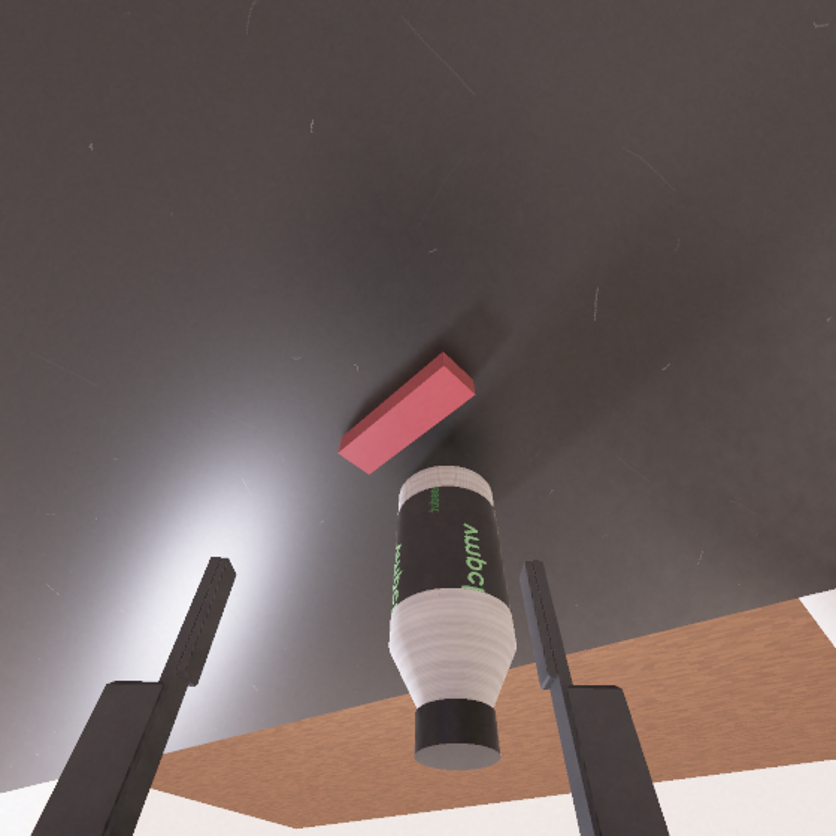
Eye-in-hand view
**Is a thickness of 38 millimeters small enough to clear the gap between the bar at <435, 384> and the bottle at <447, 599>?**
No

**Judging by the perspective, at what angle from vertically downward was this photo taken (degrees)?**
37

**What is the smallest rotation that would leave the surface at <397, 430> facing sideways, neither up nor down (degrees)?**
90

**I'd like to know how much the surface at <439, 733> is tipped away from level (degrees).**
90

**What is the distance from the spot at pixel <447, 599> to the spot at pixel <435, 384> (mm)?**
87

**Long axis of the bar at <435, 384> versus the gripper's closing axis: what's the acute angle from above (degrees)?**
46

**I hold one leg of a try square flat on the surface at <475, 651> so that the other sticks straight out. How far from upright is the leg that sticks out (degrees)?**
60

